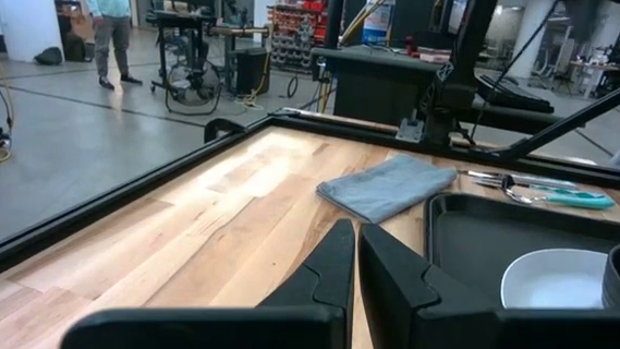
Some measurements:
1. Determine the additional camera distance of the point at column 457, row 93 over the point at column 412, row 253.
A) 35.5 cm
B) 58.2 cm
C) 95.5 cm
D) 156.8 cm
B) 58.2 cm
2. distance camera the point at column 210, row 250
A) 37.8 cm
B) 26.2 cm
C) 12.6 cm
D) 18.2 cm
A) 37.8 cm
3. Estimate depth: the point at column 102, row 284.
A) 53.7 cm
B) 91.1 cm
C) 31.7 cm
C) 31.7 cm
